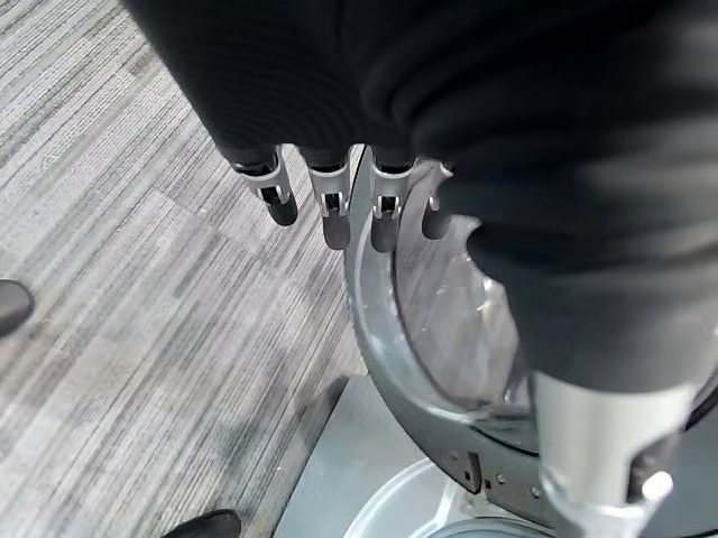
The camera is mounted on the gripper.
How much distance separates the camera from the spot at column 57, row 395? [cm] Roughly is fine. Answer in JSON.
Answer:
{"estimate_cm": 44}
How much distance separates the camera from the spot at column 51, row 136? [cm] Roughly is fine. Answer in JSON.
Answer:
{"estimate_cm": 45}
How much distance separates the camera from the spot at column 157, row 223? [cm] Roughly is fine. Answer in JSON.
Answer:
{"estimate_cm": 52}
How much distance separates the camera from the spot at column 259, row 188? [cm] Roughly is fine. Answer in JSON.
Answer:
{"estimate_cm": 14}
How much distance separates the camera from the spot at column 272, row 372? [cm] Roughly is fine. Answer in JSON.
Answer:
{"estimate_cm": 61}
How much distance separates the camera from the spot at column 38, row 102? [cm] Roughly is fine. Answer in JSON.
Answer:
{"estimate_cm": 45}
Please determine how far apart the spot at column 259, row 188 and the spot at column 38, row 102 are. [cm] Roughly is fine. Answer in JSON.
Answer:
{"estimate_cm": 53}
